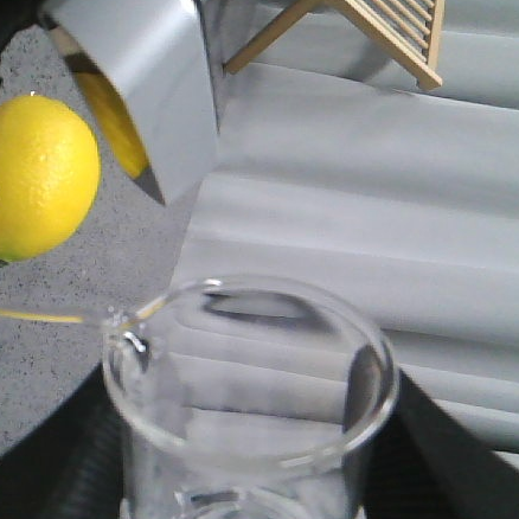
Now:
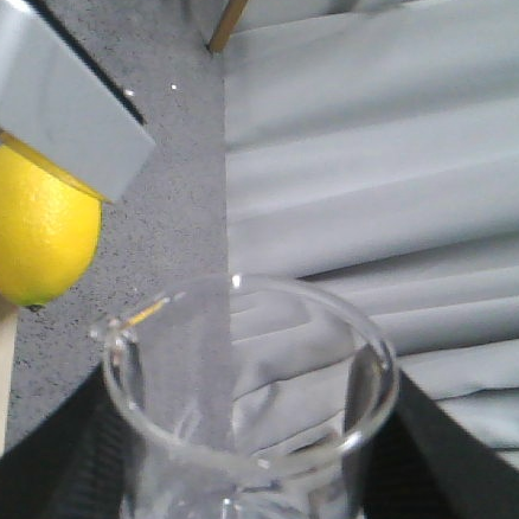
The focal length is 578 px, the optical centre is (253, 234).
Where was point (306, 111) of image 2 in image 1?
[295, 158]
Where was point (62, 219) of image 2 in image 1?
[61, 188]
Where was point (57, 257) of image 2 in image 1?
[43, 223]
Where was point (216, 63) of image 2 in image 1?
[226, 83]
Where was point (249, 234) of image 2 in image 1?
[204, 253]
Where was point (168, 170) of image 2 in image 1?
hidden
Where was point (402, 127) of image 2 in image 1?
[377, 203]
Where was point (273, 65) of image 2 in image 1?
[278, 104]
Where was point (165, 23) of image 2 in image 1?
hidden
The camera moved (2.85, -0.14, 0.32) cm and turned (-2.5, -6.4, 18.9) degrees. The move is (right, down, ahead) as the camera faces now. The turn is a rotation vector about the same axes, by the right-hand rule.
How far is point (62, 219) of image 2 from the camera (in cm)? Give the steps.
Same point in image 1: (61, 188)
Lens distortion: small
With the camera's turn undone = (61, 188) rotated by (2.5, 6.4, -18.9) degrees = (121, 217)
Shift in x = 121 − 62 = 59 px
Pixels from centre = 121 − 253 = -132 px
Depth = (focal length × move right − pixels from centre × move ahead) / shift = (578 × 2.85 − (-132) × 0.32) / 59 = (1647.3 − (-42.24)) / 59 = 1689.54 / 59 = 28.6 cm
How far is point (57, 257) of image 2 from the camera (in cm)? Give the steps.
Same point in image 1: (43, 223)
Lens distortion: small
With the camera's turn undone = (43, 223) rotated by (2.5, 6.4, -18.9) degrees = (116, 255)
Shift in x = 116 − 57 = 59 px
Pixels from centre = 116 − 253 = -137 px
Depth = (focal length × move right − pixels from centre × move ahead) / shift = (578 × 2.85 − (-137) × 0.32) / 59 = (1647.3 − (-43.84)) / 59 = 1691.14 / 59 = 28.7 cm
